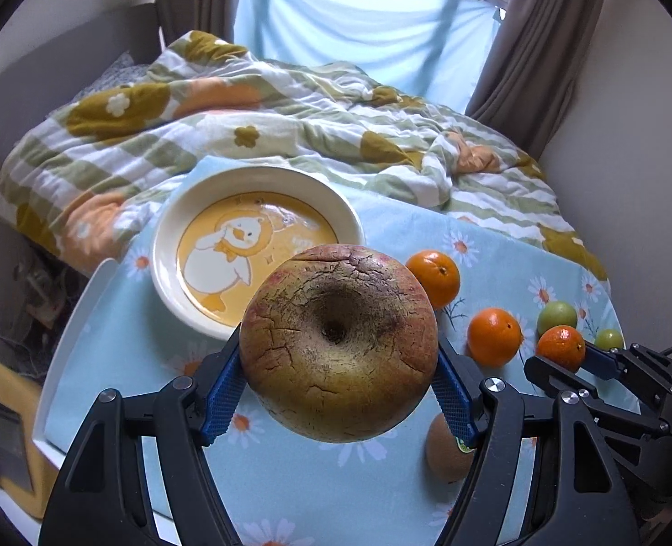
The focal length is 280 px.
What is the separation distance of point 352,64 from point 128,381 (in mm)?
1386

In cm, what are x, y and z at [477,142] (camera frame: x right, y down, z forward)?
(55.5, -50.3, 91.9)

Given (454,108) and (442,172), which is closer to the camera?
(442,172)

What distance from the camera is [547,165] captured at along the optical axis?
101.1 cm

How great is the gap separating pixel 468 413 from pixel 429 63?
155.6 centimetres

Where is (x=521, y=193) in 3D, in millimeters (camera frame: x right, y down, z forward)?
(618, -255, 763)

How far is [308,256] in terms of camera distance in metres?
0.097

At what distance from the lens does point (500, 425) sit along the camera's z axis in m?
0.057

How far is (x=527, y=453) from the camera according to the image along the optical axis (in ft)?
0.635

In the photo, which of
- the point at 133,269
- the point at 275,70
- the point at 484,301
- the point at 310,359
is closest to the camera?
the point at 310,359

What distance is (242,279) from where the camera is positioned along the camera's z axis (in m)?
0.246

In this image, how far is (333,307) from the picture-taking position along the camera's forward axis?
0.086 m

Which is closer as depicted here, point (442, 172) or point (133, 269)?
point (133, 269)

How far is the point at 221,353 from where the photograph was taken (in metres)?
0.092

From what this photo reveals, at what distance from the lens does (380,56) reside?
109.7 cm

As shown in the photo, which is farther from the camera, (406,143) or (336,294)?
(406,143)

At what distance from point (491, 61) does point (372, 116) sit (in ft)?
2.451

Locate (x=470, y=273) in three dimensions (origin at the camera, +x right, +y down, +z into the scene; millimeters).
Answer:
(159, 3, 307)

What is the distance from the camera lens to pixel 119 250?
0.454 m

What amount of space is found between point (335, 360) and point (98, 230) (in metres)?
0.647

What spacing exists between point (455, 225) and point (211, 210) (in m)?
0.302

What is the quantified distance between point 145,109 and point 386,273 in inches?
33.83

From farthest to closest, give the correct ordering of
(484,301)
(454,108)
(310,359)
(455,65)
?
1. (454,108)
2. (455,65)
3. (484,301)
4. (310,359)
